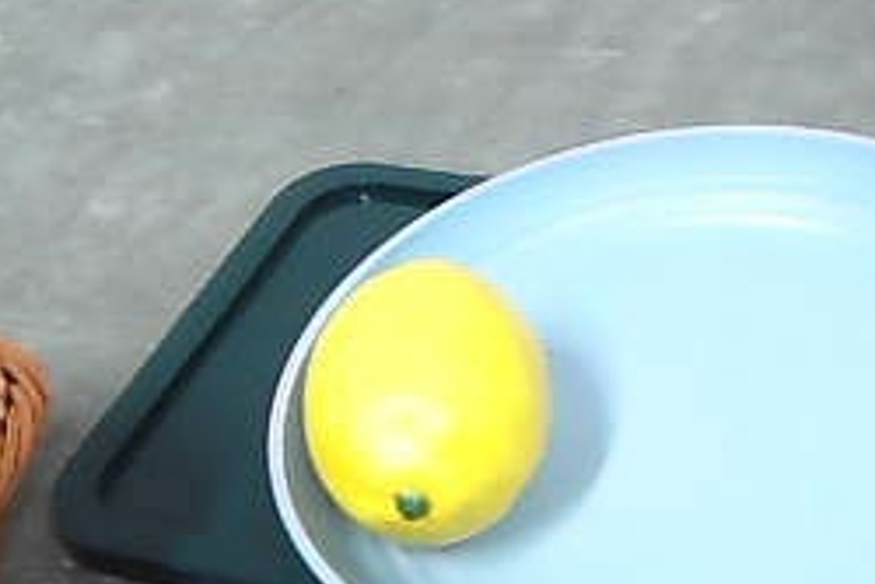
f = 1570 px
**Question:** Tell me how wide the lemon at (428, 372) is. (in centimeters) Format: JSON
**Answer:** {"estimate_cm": 6.1}

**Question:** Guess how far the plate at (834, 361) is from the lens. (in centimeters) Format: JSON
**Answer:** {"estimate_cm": 39.5}

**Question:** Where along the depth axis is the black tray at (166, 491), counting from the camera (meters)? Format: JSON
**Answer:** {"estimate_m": 0.409}

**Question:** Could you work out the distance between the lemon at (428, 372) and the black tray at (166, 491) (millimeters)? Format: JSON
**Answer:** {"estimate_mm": 103}

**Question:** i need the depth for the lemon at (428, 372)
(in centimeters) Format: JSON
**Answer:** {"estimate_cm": 34.4}

